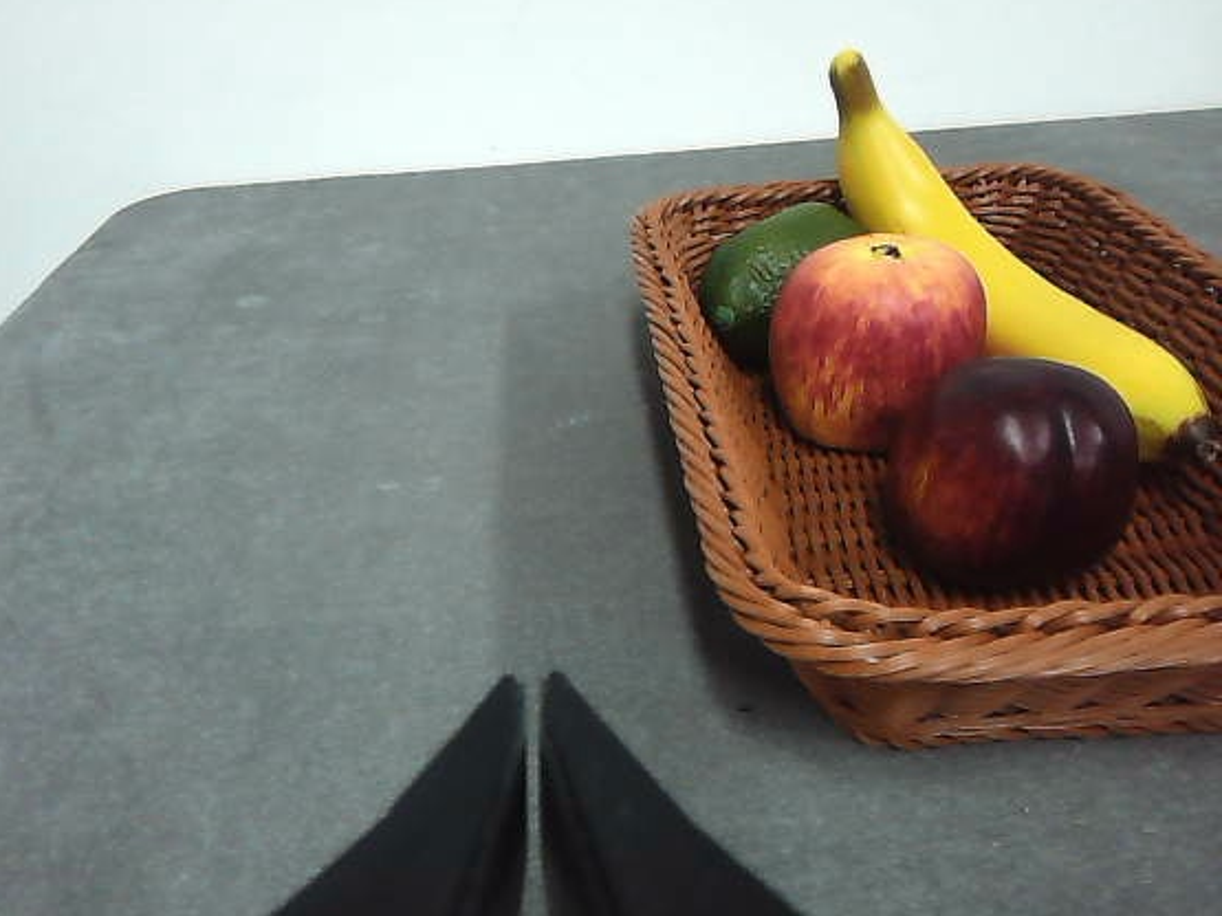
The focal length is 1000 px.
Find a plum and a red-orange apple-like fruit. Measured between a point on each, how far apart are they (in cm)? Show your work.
Plum: at (1013, 470), depth ~ 25.6 cm
Red-orange apple-like fruit: at (870, 335), depth ~ 31.5 cm
Gap across the image ~ 4.5 cm
Depth gap = 31.5 - 25.6 = 5.9 cm
Distance = sqrt(gap across the image**2 + depth gap**2) = sqrt(4.5**2 + 5.9**2) = 7.4 cm
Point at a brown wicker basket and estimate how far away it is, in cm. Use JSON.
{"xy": [848, 639], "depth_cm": 20.7}
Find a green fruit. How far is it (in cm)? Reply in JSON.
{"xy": [765, 269], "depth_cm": 37.9}
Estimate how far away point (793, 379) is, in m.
0.339
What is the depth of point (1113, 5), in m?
0.668
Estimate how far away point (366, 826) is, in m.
0.248
